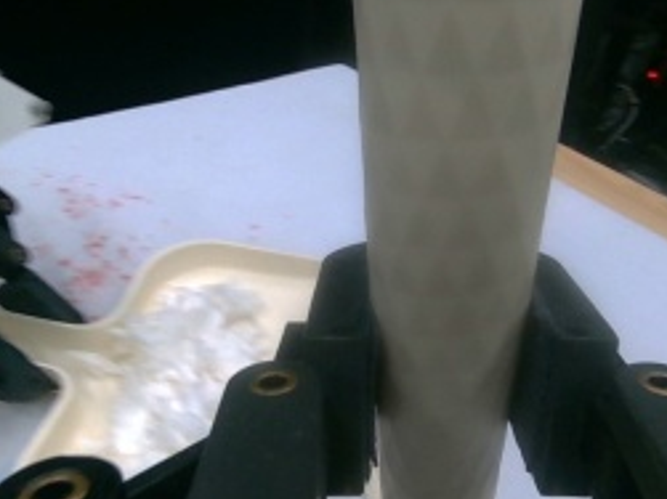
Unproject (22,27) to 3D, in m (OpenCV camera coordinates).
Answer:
(-0.499, -0.358, 1.000)

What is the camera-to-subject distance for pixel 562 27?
0.196ft

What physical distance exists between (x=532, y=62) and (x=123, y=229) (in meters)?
0.328

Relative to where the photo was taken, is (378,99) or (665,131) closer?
(378,99)

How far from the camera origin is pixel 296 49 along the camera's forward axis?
1.397 metres

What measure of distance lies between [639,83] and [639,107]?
0.263 feet

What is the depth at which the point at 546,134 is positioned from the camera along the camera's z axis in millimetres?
66

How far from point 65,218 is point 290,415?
334 mm

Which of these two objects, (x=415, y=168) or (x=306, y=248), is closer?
(x=415, y=168)

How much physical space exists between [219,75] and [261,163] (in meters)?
0.942

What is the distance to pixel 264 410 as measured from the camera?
0.067 meters

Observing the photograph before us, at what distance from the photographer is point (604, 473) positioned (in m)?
0.070

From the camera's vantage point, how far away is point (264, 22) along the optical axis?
1304 millimetres

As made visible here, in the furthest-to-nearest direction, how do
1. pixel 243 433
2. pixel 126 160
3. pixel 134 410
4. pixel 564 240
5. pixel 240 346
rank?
pixel 126 160 → pixel 564 240 → pixel 240 346 → pixel 134 410 → pixel 243 433

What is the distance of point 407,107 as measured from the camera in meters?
0.064

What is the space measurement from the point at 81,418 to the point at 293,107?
0.332 meters

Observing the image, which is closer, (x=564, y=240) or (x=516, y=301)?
(x=516, y=301)

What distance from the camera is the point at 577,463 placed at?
2.98 inches

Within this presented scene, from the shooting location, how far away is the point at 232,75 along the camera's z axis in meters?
1.320

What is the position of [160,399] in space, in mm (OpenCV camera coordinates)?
(-74, 65, 256)

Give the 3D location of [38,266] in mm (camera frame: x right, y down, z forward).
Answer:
(-156, 10, 324)

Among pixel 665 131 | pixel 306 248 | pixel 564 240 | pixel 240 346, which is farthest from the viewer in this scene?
pixel 665 131

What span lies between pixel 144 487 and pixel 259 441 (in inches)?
0.64
